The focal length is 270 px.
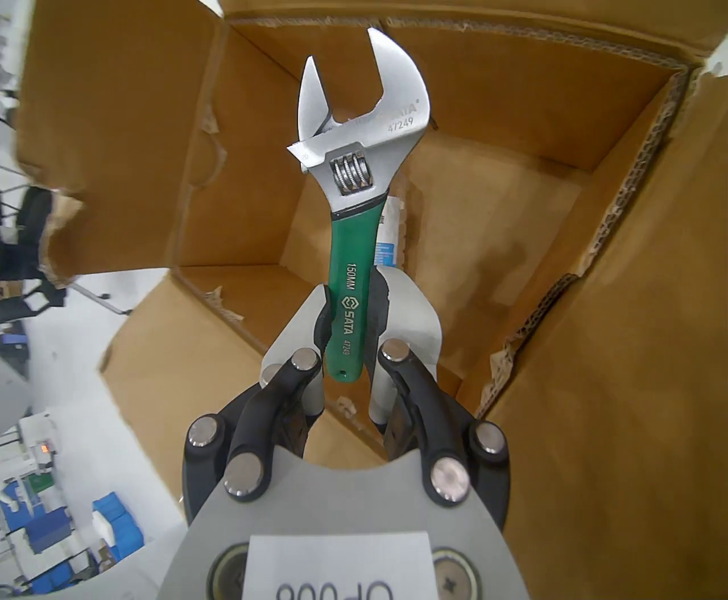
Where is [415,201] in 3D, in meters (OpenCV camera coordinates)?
(0.070, -0.101, 0.297)

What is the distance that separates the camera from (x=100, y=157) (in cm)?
19.1

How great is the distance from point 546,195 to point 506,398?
0.662 ft

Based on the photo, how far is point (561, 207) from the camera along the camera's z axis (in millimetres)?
229

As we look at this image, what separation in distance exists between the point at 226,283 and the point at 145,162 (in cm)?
12.6

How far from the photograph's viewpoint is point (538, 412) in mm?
110

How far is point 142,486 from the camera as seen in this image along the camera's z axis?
6.755 ft

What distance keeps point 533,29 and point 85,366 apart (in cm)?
346.2

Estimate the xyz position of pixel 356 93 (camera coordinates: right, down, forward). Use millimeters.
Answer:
(6, -192, 252)

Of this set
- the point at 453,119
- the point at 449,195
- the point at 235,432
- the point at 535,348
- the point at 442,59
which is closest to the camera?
the point at 235,432

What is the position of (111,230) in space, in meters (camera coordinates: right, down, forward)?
(-0.197, -0.052, 0.219)

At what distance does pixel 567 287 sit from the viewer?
0.395 feet

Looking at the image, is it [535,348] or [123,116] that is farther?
[123,116]

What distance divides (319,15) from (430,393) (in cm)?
22.7

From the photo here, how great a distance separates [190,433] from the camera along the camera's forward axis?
0.071 m

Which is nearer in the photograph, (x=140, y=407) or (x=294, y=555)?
(x=294, y=555)

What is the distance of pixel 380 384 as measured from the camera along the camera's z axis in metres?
0.085

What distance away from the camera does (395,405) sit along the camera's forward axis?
82 millimetres

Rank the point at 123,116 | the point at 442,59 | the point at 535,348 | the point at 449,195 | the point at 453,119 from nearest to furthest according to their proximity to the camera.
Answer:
the point at 535,348, the point at 442,59, the point at 123,116, the point at 453,119, the point at 449,195

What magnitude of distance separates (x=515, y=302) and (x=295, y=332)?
237 millimetres

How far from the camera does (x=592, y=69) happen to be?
113mm

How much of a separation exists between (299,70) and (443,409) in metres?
0.317

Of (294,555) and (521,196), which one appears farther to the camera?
(521,196)
